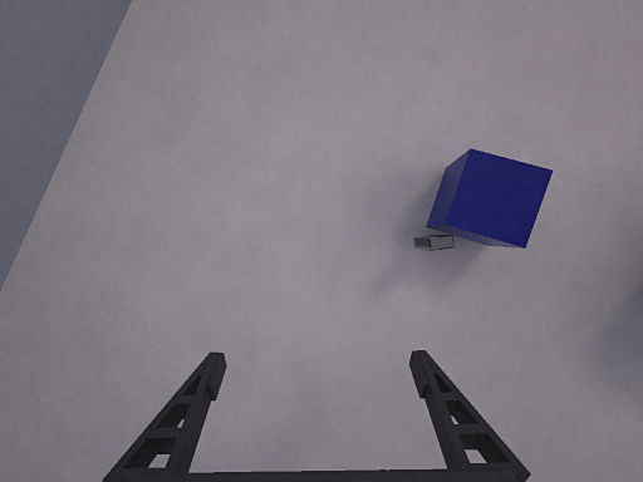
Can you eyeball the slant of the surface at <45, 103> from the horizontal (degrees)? 90 degrees
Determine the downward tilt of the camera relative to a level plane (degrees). 83 degrees
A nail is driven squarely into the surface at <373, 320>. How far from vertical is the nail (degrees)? 0 degrees
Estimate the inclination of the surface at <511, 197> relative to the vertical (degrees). 90 degrees
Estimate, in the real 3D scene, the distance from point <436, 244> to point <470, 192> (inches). 1.5 inches
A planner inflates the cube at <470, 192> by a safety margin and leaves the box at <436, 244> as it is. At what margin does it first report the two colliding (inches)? 0.2 inches
